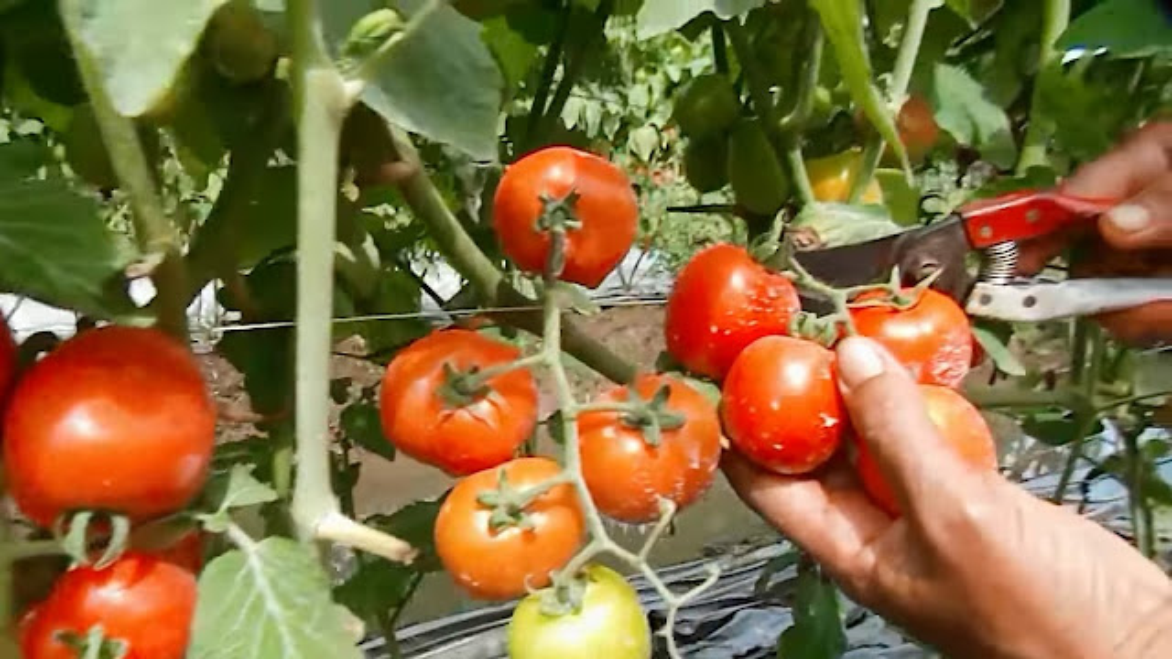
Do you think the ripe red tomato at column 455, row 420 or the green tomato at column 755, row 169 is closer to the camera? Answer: The ripe red tomato
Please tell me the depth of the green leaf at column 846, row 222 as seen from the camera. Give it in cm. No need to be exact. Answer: Approx. 106 centimetres
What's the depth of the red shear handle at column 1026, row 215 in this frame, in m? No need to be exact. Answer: Approx. 1.06 metres
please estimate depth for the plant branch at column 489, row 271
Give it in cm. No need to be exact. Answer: Approx. 101 centimetres
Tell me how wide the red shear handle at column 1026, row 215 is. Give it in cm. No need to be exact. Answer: Approx. 2 centimetres
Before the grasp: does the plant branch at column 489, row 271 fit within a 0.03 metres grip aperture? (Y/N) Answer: Y
